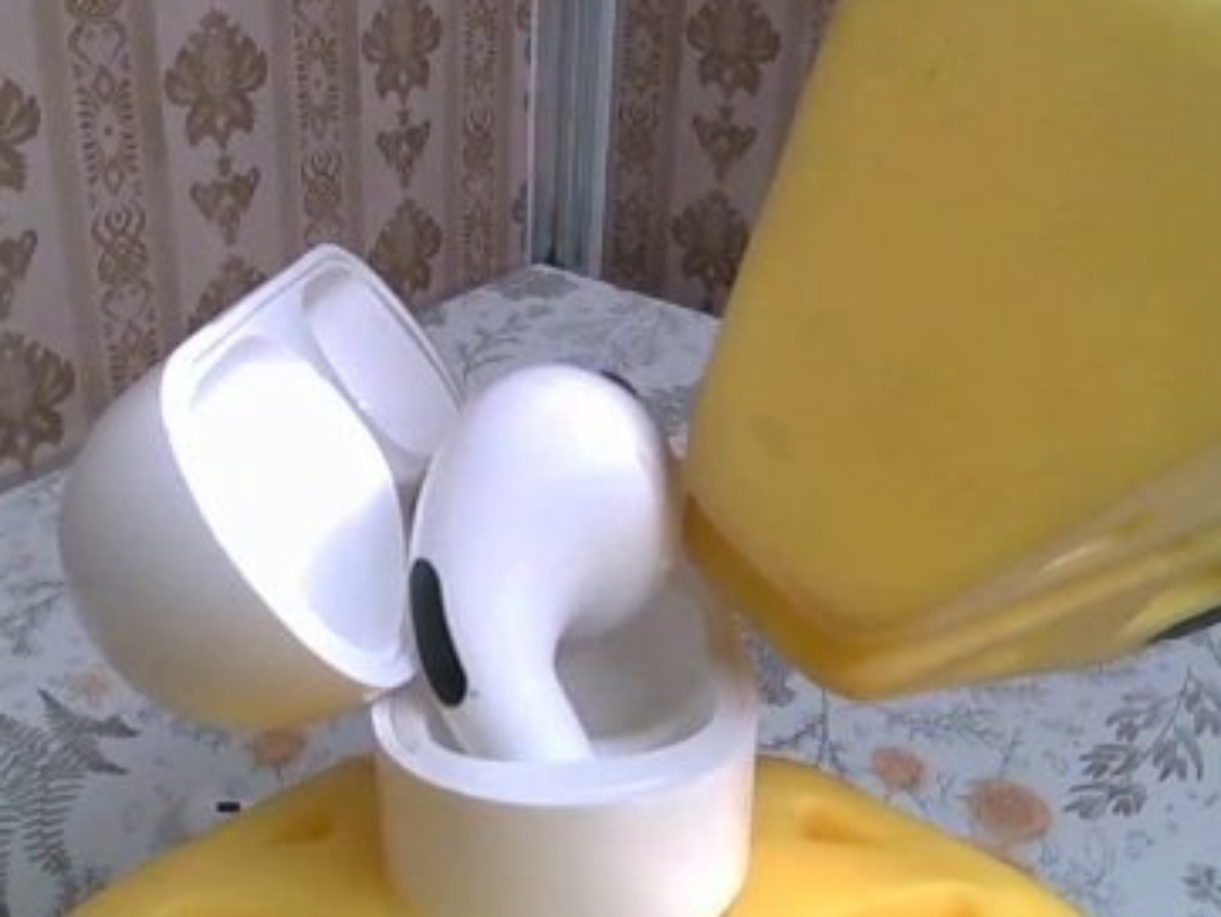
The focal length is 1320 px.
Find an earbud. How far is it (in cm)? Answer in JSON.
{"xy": [549, 516], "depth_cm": 6.9}
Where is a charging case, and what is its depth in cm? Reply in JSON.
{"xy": [235, 505], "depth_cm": 6.3}
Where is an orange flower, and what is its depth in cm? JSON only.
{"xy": [1009, 817], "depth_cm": 44.7}
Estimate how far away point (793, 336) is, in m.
0.06
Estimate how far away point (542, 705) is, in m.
0.07
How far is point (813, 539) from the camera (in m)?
0.06
